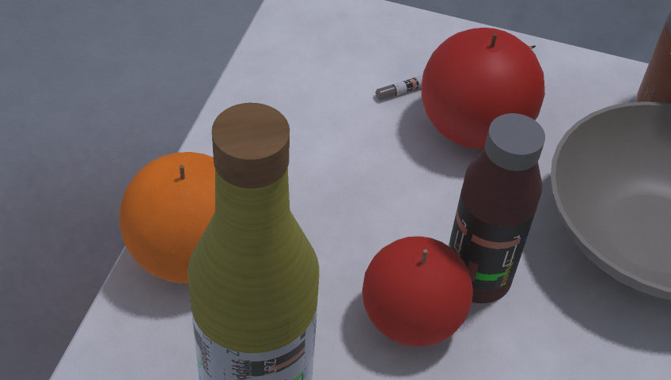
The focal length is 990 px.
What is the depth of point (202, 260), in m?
0.434
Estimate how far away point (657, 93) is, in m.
0.685
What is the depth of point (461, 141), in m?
0.668
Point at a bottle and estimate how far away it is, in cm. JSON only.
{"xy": [498, 205], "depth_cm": 54.3}
